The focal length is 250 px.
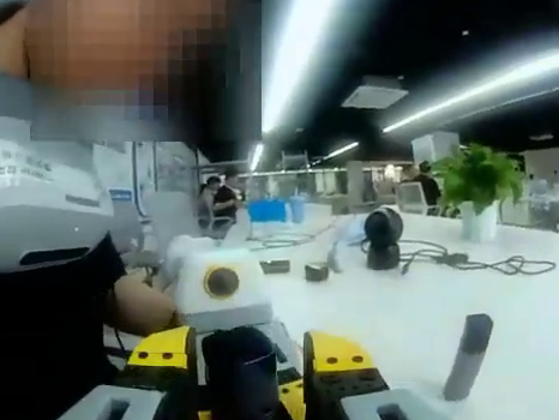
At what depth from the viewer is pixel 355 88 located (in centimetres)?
338.7

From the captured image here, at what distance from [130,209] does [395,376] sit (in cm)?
263.6

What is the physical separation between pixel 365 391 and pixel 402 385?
7.55 inches

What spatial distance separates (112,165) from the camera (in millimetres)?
2029

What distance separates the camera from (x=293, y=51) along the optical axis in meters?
2.52

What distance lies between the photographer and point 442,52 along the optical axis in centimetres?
223.1

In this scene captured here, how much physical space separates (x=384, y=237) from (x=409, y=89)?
3.92m

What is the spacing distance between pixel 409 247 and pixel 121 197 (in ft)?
8.02

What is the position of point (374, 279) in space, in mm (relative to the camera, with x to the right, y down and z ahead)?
(202, 144, 494)

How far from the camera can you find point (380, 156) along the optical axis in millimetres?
4975

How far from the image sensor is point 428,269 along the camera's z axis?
0.50m

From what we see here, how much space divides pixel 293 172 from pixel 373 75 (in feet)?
9.21

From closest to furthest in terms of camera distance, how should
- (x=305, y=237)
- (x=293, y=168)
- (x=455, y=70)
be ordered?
(x=305, y=237), (x=455, y=70), (x=293, y=168)

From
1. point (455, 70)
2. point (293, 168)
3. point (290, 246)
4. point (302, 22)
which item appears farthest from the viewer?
point (293, 168)

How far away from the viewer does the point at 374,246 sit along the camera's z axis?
1.839 ft

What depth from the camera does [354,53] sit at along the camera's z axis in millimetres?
2648

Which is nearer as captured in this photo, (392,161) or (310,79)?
(310,79)

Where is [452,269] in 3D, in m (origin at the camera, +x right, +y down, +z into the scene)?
(0.397, 0.133, 0.469)

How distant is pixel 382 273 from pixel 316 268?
152 mm

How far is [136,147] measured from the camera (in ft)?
8.45

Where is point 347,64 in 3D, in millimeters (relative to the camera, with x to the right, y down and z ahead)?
(940, -1940, 2913)

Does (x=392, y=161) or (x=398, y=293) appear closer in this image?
(x=398, y=293)

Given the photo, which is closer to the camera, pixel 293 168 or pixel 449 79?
pixel 449 79
